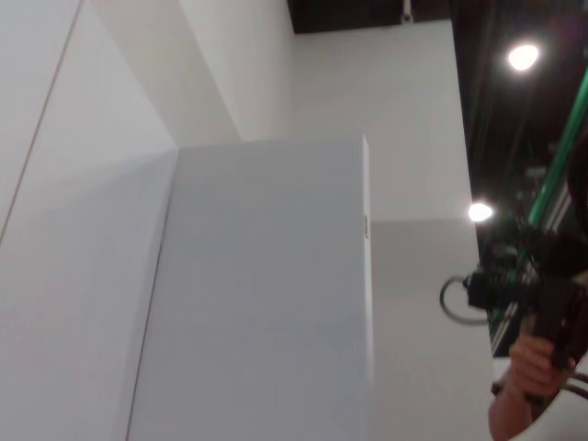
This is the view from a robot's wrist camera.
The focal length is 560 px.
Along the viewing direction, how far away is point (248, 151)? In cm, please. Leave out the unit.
115.2
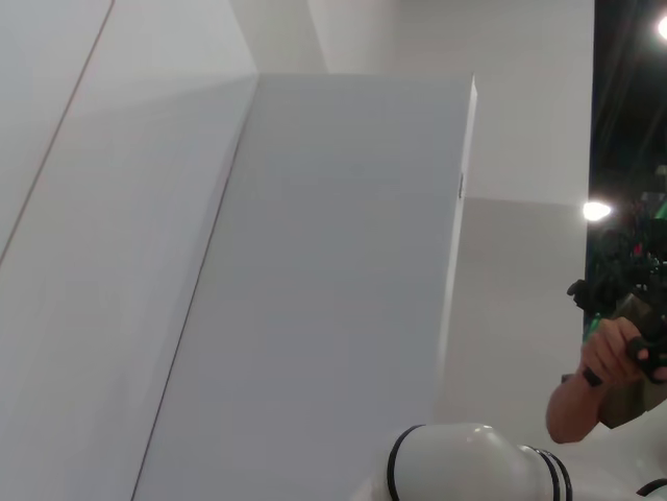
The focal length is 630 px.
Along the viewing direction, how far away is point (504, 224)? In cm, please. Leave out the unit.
212.3
